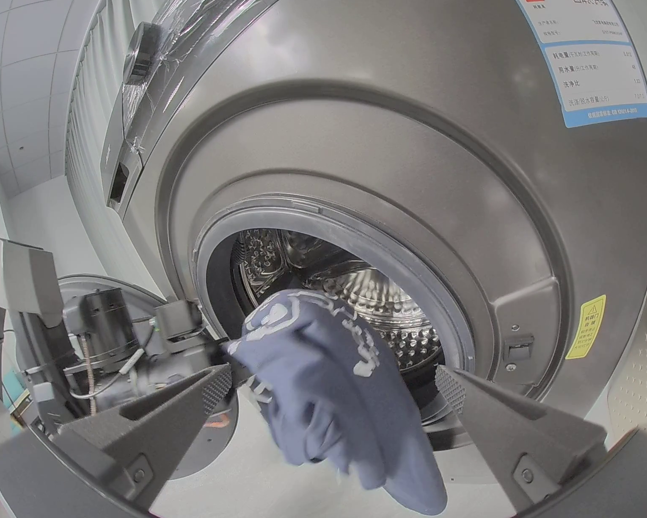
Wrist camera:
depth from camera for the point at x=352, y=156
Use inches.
4.3
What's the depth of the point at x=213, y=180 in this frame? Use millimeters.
166
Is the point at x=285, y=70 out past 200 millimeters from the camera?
no
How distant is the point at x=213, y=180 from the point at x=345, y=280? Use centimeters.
42.9
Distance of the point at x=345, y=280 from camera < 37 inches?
yes
